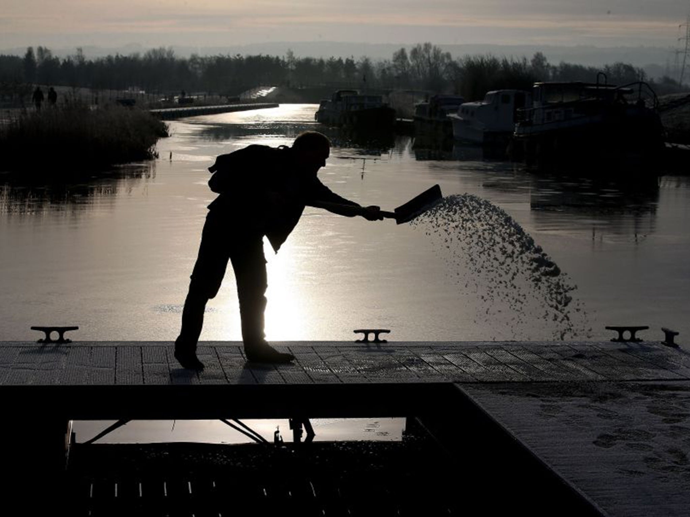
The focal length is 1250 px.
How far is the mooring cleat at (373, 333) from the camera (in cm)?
926.6
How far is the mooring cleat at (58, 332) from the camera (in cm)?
883.6
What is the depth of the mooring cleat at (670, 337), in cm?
927.3
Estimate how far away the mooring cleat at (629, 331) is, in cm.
951.6
